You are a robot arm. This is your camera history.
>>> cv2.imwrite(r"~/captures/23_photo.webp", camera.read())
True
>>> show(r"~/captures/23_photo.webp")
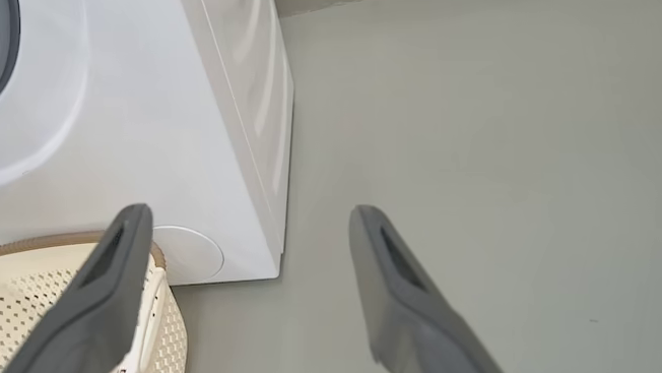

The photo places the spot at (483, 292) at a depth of 545 millimeters.
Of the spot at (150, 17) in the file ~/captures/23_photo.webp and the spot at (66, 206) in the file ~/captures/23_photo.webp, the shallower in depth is the spot at (150, 17) in the file ~/captures/23_photo.webp.
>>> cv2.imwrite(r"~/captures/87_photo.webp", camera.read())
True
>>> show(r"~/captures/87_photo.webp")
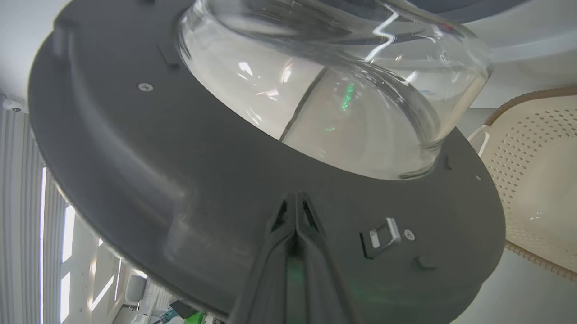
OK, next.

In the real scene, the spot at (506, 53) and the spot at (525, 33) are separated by 45 millimeters, point to point.
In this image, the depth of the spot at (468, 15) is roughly 268 millimeters.
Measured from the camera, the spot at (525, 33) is 238 millimeters away.
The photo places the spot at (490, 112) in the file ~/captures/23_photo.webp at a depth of 736 millimeters.
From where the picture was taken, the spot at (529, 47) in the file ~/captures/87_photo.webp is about 251 millimeters away.
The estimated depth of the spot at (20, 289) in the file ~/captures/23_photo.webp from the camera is 538 millimeters.
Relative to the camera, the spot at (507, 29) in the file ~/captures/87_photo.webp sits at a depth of 248 millimeters.
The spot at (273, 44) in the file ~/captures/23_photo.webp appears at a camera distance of 683 millimeters.
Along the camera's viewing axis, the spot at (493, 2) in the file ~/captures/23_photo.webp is 941 millimeters out.
